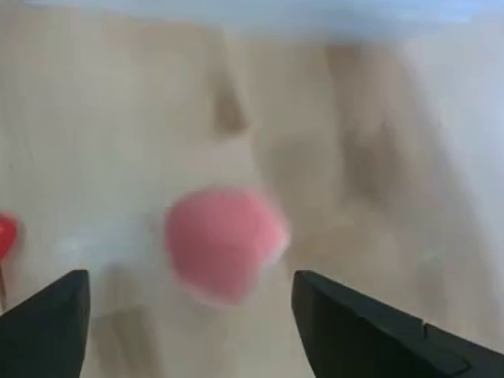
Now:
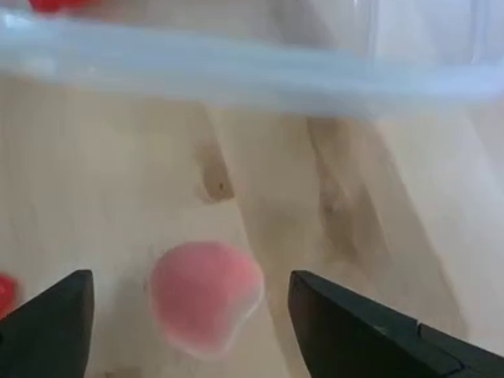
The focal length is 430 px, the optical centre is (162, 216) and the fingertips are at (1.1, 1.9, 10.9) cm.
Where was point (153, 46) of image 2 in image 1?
out of view
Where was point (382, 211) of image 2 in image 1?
[406, 148]
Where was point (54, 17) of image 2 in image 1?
out of view
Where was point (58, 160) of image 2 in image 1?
[58, 90]
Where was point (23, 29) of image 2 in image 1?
out of view
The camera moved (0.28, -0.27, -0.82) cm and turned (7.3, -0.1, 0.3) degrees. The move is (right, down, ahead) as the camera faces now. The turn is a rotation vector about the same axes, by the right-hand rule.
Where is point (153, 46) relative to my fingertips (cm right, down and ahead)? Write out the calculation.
Match in image 1: out of view, so can't triangulate
Estimated depth ≈ 9.8 cm
Right of the camera = (x − centre x) × depth / focal length = (153 − 162) × 9.8 / 430 = -0.2 cm
Down from the camera = (y − centre y) × depth / focal length = (46 − 216) × 9.8 / 430 = -3.9 cm
From the fingertips = (right, down, depth) − fingertips = (-0.2, -3.9, 9.8) − (1.1, 1.9, 10.9) = (-1.3, -5.8, -1.1) cm
Between the fingers? no
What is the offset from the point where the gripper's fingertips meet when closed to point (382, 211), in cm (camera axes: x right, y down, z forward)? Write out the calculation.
Match in image 1: (406, 148)
Lens distortion: small
Without the rotation = (406, 148) rotated by (-7.3, 0.1, -0.3) degrees = (404, 202)
Shift in x = 404 − 382 = 22 px
Pixels from centre = 404 − 162 = 242 px
Depth = (focal length × move right − pixels from centre × move ahead) / shift = (430 × 0.28 − 242 × (-0.82)) / 22 = (120.4 − (-198.44)) / 22 = 318.84 / 22 = 14.5 cm
Right of the camera = (x − centre x) × depth / focal length = (382 − 162) × 14.5 / 430 = 7.4 cm
Down from the camera = (y − centre y) × depth / focal length = (211 − 216) × 14.5 / 430 = -0.2 cm
From the fingertips = (right, down, depth) − fingertips = (7.4, -0.2, 14.5) − (1.1, 1.9, 10.9) = (6.3, -2.1, 3.6) cm
Between the fingers? no
